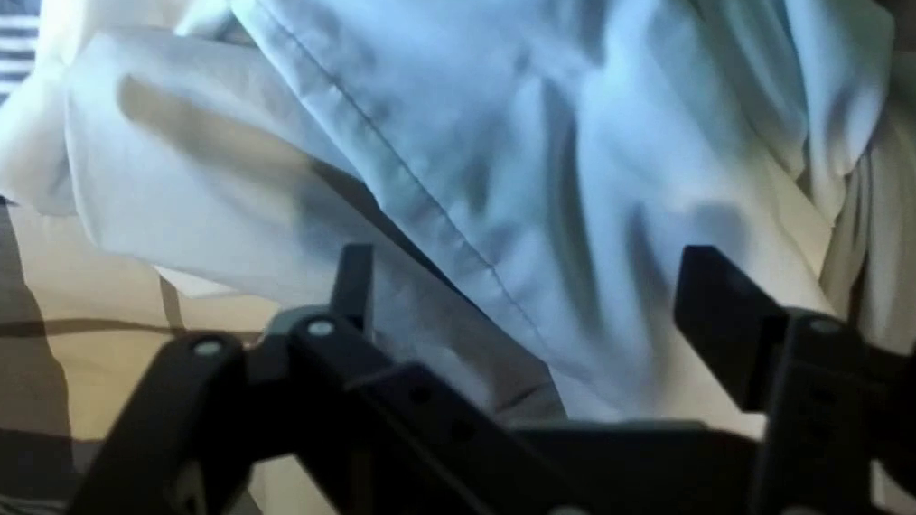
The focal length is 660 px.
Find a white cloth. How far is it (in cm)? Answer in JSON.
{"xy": [580, 59], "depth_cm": 22.2}
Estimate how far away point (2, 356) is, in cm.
39.0
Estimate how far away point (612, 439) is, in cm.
9.4
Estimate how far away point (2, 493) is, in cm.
42.8
